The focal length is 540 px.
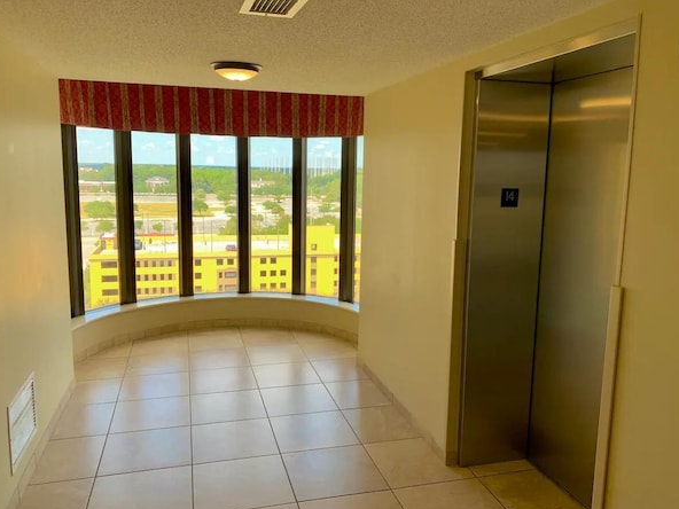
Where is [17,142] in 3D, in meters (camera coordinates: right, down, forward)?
(-1.66, -0.58, 2.78)

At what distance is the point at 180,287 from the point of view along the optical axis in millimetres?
5731

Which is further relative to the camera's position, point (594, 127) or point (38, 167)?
point (38, 167)

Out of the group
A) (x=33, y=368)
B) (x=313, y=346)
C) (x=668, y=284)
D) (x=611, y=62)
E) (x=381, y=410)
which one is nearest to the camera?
(x=668, y=284)

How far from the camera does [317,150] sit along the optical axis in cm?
568

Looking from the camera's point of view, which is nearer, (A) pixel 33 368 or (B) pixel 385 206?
(A) pixel 33 368

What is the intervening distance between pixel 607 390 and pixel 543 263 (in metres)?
1.15

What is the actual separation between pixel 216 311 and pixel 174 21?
3995 millimetres

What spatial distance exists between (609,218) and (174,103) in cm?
390

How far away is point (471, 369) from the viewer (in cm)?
304

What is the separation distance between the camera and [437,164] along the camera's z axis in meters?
3.15

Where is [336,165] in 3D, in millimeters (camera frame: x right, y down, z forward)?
(-30, -922, 5611)

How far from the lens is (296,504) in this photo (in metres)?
2.70

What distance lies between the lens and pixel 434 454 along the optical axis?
3209 millimetres

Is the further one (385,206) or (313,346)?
(313,346)

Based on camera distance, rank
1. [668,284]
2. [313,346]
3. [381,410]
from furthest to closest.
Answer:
[313,346] > [381,410] > [668,284]

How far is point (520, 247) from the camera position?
118 inches

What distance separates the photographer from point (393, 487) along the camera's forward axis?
2871 mm

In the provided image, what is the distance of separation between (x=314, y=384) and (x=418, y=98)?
2.30 metres

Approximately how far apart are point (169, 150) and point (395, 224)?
9.04 feet

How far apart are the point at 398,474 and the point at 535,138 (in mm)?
1986

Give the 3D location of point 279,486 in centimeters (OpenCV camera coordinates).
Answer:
(-32, 123, 285)

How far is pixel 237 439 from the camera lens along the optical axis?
11.0 feet
